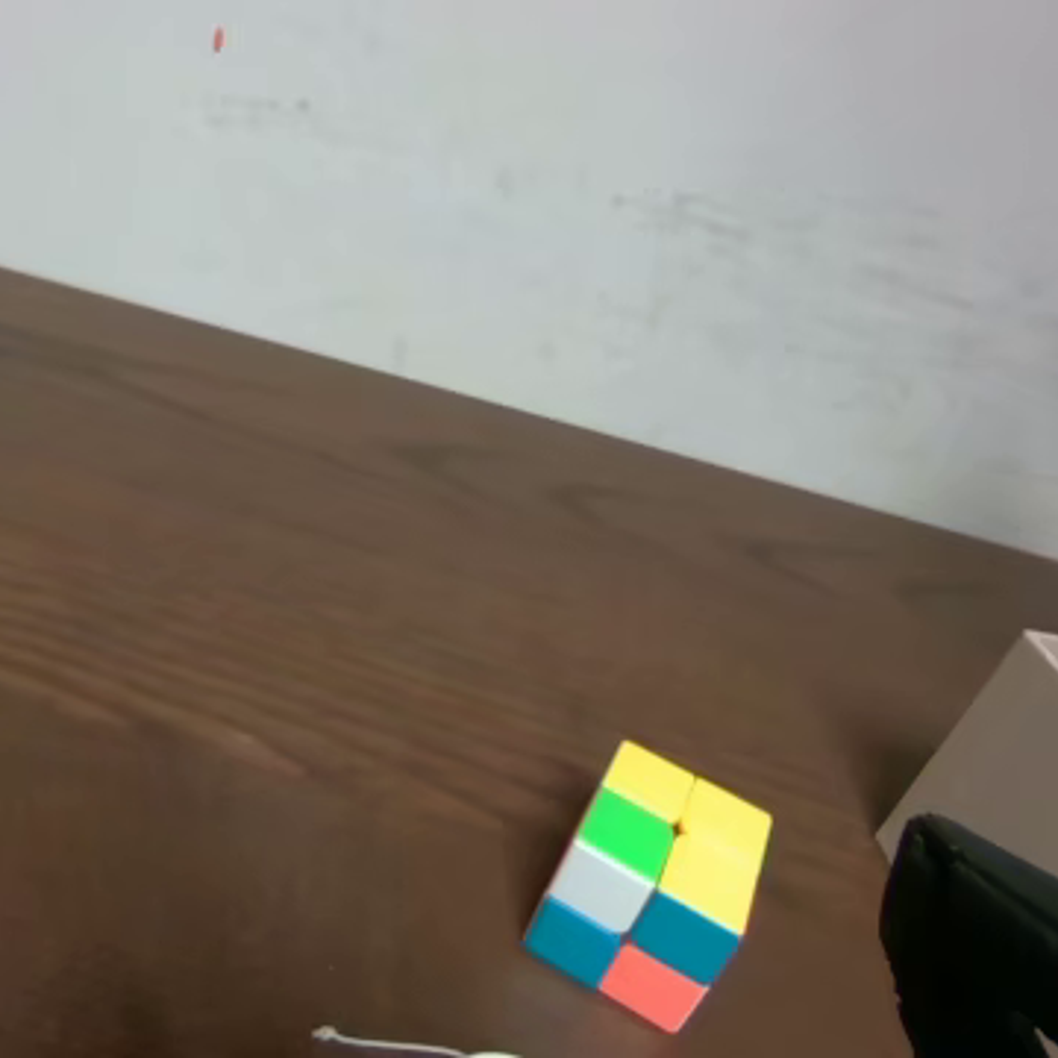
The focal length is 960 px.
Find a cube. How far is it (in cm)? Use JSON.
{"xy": [639, 921], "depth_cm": 26.0}
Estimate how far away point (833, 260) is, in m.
0.548
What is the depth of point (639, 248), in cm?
56.1
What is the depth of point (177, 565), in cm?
40.3
